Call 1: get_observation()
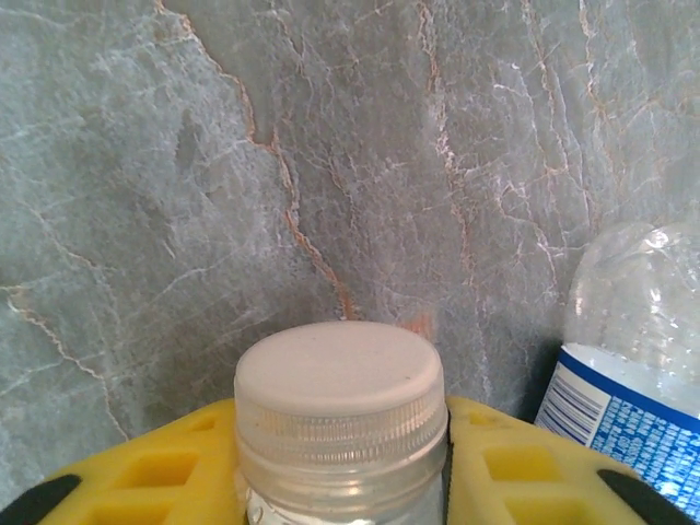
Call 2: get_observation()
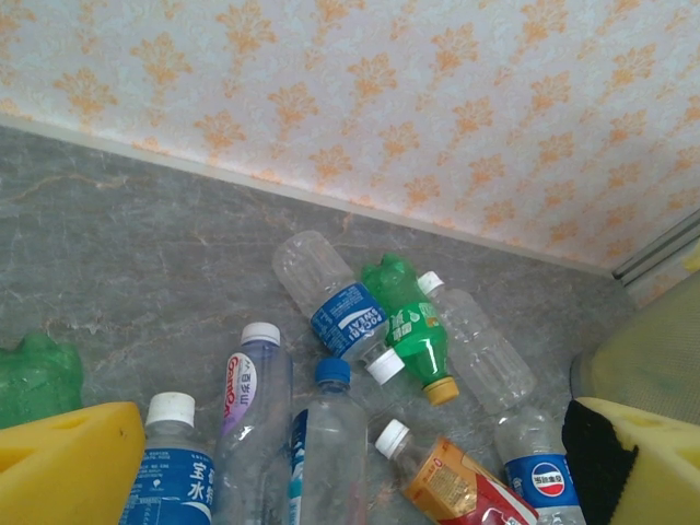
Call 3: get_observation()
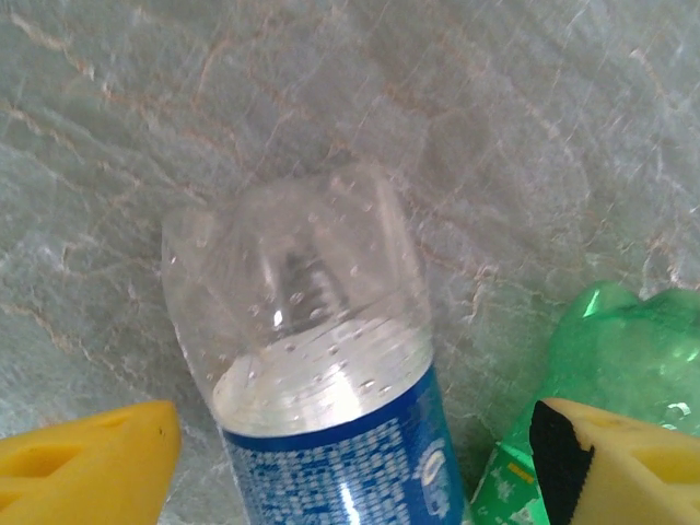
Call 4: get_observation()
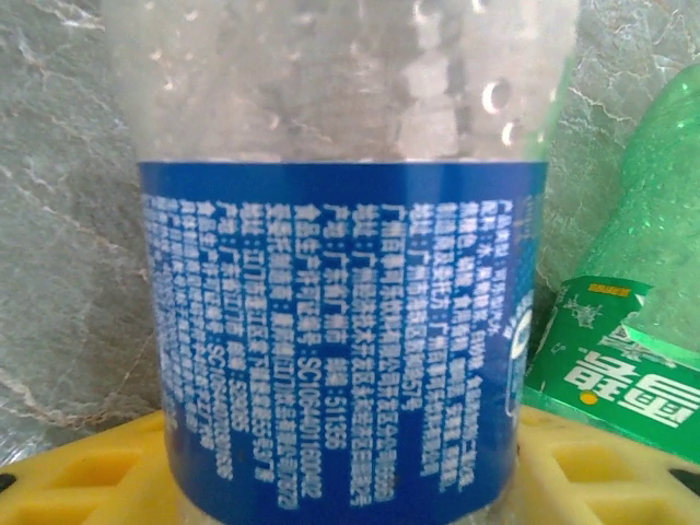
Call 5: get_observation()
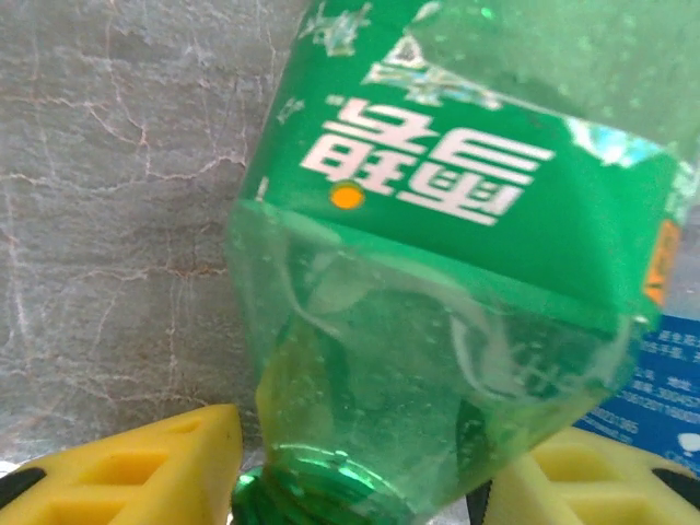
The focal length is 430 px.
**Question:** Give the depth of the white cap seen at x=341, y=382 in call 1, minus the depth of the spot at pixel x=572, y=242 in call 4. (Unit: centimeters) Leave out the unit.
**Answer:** -5.8

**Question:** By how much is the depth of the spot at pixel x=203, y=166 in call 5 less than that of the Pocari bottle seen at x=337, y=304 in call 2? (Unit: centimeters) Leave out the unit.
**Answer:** 30.3

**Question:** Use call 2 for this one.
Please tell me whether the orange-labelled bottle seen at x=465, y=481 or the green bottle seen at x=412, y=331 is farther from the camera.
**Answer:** green bottle

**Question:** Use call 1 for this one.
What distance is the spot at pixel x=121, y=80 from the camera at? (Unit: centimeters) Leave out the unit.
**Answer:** 8.1

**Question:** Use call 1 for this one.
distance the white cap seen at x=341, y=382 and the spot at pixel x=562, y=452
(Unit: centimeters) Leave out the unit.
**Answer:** 3.7

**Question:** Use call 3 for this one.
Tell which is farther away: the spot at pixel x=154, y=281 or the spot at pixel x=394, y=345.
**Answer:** spot at pixel x=154, y=281

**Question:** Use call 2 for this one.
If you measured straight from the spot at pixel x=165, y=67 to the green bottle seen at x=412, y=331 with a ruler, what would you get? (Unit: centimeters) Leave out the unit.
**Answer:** 37.2

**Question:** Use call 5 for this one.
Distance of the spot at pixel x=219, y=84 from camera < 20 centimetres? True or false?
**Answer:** True

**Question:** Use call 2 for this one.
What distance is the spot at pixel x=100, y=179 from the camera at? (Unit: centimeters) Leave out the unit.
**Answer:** 43.7

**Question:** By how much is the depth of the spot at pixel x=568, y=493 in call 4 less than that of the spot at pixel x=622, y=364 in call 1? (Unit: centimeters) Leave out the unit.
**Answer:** 6.2

